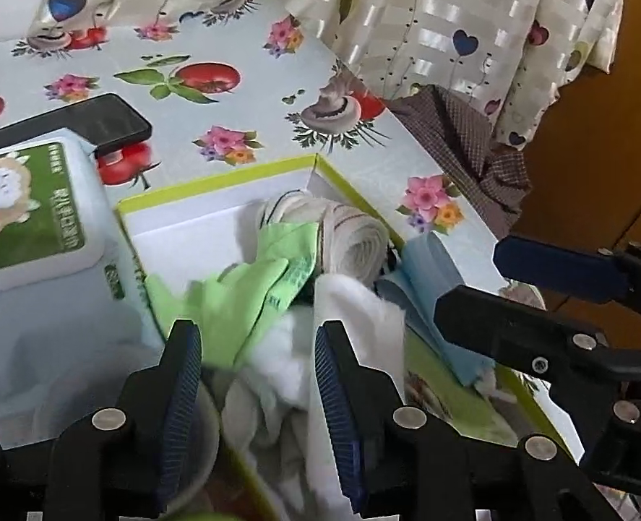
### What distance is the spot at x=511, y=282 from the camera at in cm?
31.5 cm.

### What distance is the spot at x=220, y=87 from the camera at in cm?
41.4 cm.

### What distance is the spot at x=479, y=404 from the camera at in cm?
22.1 cm.

